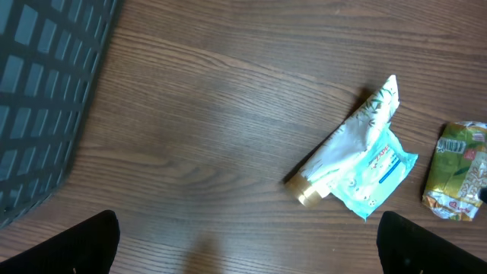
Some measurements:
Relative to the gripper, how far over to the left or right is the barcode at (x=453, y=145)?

Right: 0.309m

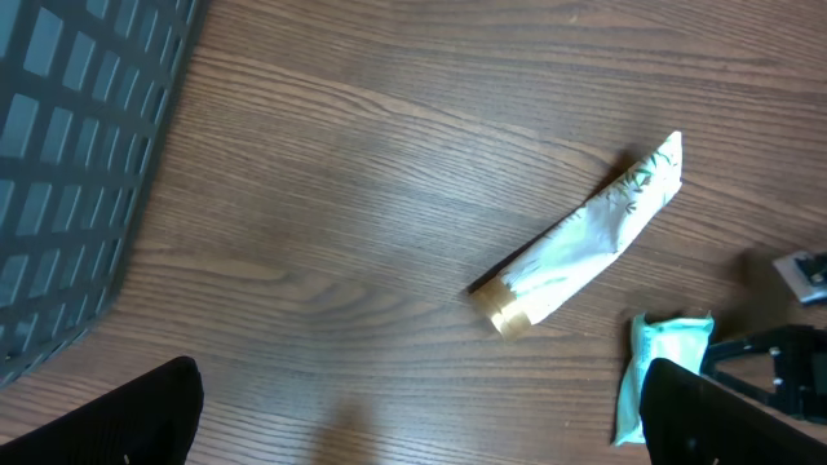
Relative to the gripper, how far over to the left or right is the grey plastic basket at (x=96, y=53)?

Left: 0.164m

